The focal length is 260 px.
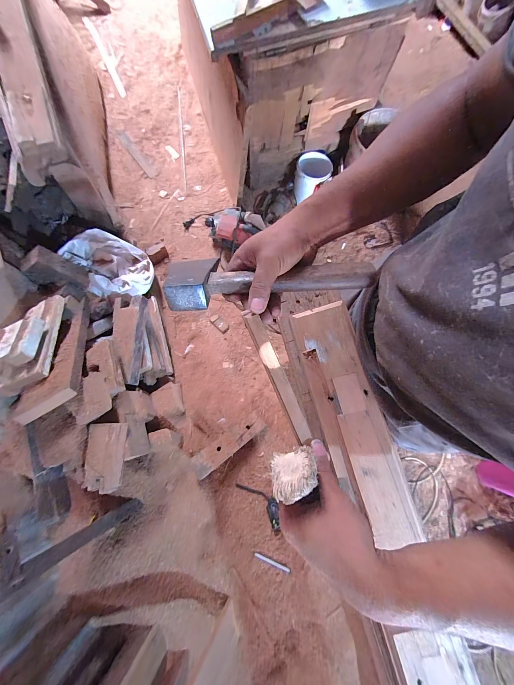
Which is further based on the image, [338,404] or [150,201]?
[150,201]

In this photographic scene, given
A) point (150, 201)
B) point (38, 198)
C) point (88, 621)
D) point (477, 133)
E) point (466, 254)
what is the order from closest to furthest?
point (466, 254) < point (477, 133) < point (88, 621) < point (38, 198) < point (150, 201)

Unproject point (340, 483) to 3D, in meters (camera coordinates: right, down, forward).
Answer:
(0.134, 0.224, 0.420)

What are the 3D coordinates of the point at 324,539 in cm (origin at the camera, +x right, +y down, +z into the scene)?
(6.4, 18.9, 25.3)

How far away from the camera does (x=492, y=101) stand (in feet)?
0.952

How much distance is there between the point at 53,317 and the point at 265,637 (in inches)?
48.72

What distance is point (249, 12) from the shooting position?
0.804 metres

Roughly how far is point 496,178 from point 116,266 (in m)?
1.294

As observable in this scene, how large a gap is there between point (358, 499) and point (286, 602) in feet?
2.367

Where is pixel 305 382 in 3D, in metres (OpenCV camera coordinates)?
(0.090, 0.075, 0.492)

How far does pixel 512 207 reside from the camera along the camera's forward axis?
0.179m

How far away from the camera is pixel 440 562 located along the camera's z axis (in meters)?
0.247

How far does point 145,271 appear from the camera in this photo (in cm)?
124.3

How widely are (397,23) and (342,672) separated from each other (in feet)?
6.874

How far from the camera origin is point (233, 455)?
960 millimetres

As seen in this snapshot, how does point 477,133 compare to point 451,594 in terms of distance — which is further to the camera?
point 477,133

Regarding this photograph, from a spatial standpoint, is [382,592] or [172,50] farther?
[172,50]

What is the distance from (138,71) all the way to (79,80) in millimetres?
526

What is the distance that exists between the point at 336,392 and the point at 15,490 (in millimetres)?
841

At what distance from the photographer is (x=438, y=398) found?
254 mm

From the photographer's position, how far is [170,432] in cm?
90.7

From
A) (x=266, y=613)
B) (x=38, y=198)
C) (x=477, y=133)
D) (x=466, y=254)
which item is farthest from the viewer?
(x=38, y=198)

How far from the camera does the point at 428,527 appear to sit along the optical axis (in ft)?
3.711
